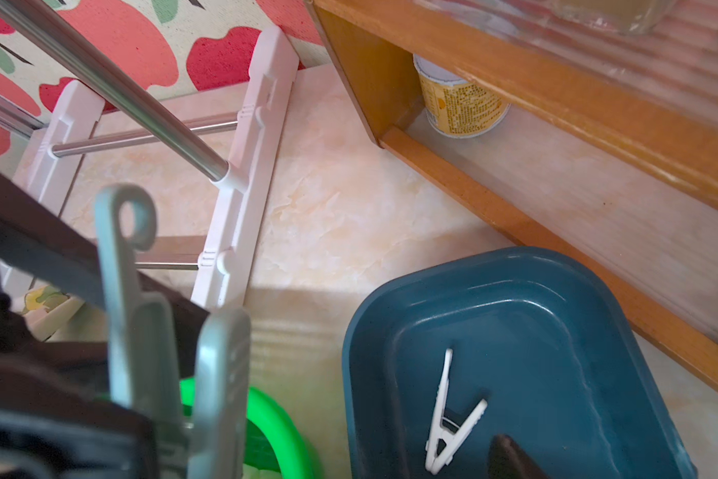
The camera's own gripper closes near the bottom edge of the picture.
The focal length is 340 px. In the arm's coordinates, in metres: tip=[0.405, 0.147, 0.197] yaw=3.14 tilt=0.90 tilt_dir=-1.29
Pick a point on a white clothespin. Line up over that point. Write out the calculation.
White clothespin: pixel (445, 417)
Spot straight below the gripper: (441, 431)
Offset right in the picture ≈ 0.004 m
Offset up in the picture ≈ 0.008 m
Picture right, in the arm's axes = (cos(yaw), sin(yaw)) = (cos(3.14), sin(3.14)) = (-1.000, 0.002)
Picture up, in the arm's axes = (-sin(yaw), cos(yaw)) = (-0.002, -1.000)
Move = offset right × picture right + offset up × picture up = 0.004 × (-1.000, 0.002) + 0.008 × (-0.002, -1.000) = (-0.004, -0.008) m
Target = tip + move = (0.405, 0.147) + (-0.004, -0.008) = (0.401, 0.139) m
Distance to move = √((-0.004)² + (-0.008)²) = 0.009 m
Already lined up (within 0.02 m)? 0.009 < 0.02, so yes
